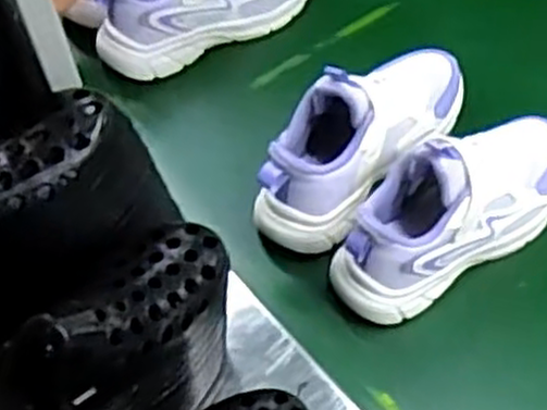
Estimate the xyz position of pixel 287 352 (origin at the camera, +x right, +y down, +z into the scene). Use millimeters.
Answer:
(11, 113, 640)

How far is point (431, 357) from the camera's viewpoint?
673 mm

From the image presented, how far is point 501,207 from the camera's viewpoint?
656 mm

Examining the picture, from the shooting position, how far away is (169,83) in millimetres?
870

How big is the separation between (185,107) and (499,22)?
0.347 metres

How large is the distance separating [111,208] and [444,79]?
363 millimetres

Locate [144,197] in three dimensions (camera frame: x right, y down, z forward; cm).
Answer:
(-8.3, -0.5, 55.2)

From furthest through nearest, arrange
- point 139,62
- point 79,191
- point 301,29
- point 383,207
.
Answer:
point 301,29 → point 139,62 → point 383,207 → point 79,191

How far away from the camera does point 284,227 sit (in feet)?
2.287

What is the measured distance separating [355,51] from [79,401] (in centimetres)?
50.7

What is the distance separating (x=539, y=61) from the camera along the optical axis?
33.47 inches

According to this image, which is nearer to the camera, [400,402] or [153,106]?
[400,402]

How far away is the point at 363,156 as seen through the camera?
26.86 inches

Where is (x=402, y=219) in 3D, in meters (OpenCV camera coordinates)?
(0.106, 0.012, 0.681)

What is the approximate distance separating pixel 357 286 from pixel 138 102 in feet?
1.086

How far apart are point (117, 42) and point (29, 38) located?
0.299 m

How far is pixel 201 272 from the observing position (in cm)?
51.6

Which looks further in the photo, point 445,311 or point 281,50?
point 281,50

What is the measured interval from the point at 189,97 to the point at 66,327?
1.502 feet

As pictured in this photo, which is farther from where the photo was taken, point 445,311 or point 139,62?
point 139,62

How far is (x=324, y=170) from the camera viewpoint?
25.93 inches

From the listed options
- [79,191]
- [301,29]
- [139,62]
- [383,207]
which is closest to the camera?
[79,191]

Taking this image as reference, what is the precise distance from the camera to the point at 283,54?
88.6cm
